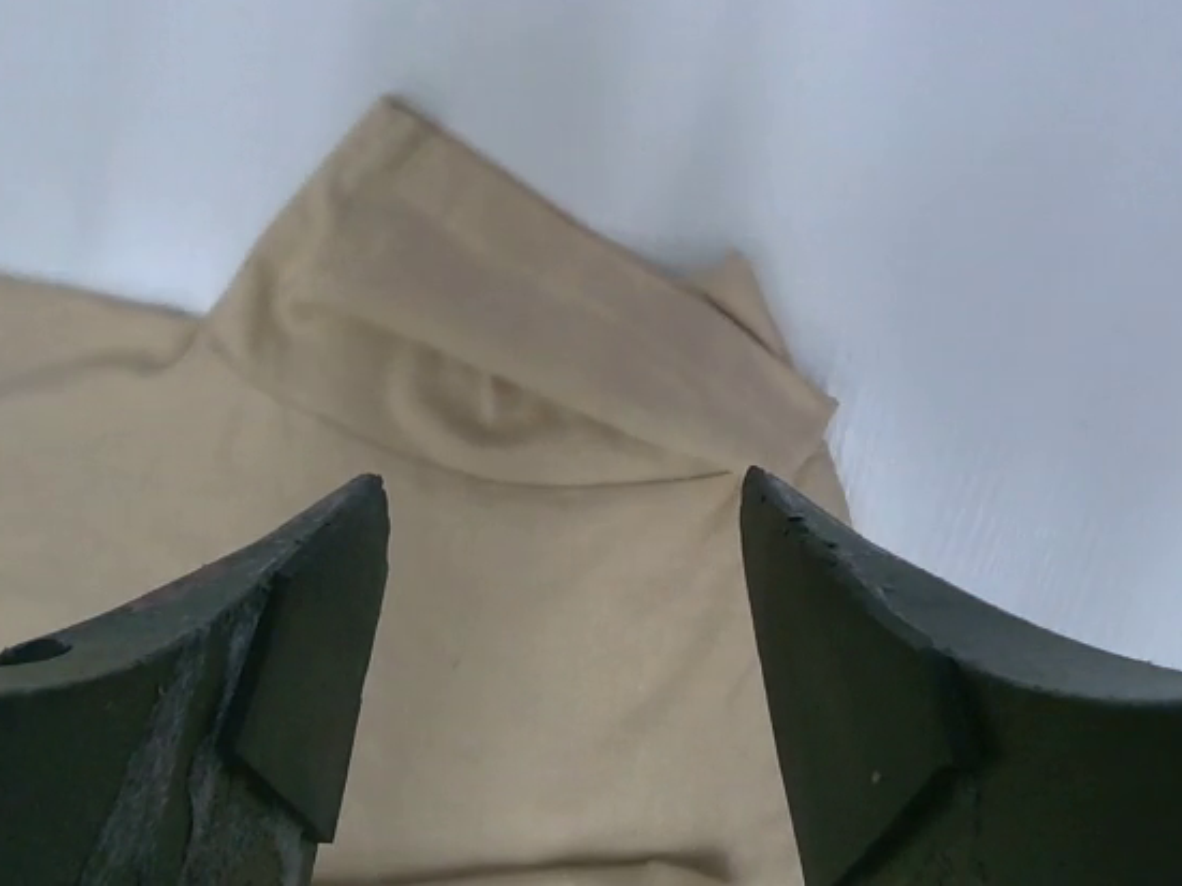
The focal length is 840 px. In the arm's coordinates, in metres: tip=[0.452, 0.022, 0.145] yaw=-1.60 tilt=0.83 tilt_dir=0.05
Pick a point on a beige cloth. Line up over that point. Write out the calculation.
Beige cloth: at (560, 404)
Where the gripper would land: (604, 421)
Gap right in the image ≈ -0.014 m
Gap up in the image ≈ 0.006 m
Image right, in the arm's axes = (cos(yaw), sin(yaw)) = (cos(-1.60), sin(-1.60)) = (-0.029, -1.000)
Image up, in the arm's axes = (-sin(yaw), cos(yaw)) = (1.000, -0.029)
Move = gap right · image right + gap up · image up = -0.014 · (-0.029, -1.000) + 0.006 · (1.000, -0.029) = (0.006, 0.014) m
New position = tip + move = (0.452, 0.022) + (0.006, 0.014) = (0.458, 0.036) m
Distance to move = √(0.006² + 0.014²) = 0.015 m
Lined up already (within 0.02 m)? 0.015 < 0.02, so yes
